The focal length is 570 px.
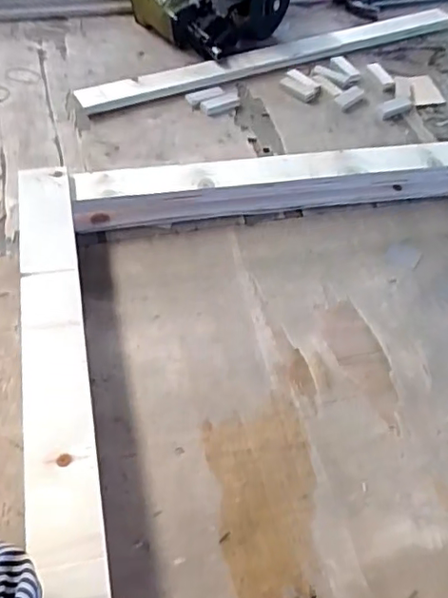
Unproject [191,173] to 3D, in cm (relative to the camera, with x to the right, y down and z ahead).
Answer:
(-4.2, -16.2, 75.2)

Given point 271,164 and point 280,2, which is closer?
point 271,164

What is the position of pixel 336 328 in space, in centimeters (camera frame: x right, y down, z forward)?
(13.0, 3.5, 66.2)

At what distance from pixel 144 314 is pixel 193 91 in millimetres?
450

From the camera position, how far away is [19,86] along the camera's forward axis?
1028 mm

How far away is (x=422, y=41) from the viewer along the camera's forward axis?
1.061m

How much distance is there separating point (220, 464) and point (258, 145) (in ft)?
1.702

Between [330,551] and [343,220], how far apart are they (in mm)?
443

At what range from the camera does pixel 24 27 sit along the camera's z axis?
116.4cm

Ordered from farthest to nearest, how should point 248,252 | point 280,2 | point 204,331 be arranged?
point 280,2 → point 248,252 → point 204,331

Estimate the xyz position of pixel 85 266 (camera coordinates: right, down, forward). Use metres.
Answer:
(-0.177, -0.040, 0.730)

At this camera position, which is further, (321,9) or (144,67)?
(321,9)

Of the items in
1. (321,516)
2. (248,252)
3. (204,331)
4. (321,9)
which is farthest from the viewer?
(321,9)

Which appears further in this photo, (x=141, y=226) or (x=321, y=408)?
(x=141, y=226)

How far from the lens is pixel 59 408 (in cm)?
52.4

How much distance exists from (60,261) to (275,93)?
0.516 m

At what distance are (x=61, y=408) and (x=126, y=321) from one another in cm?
16.8

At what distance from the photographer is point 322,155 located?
77.3cm

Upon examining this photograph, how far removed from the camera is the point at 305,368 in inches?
24.43

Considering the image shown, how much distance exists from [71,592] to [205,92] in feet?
2.555

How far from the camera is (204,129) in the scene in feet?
2.942

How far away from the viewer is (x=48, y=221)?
0.699 m

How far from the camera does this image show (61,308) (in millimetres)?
605
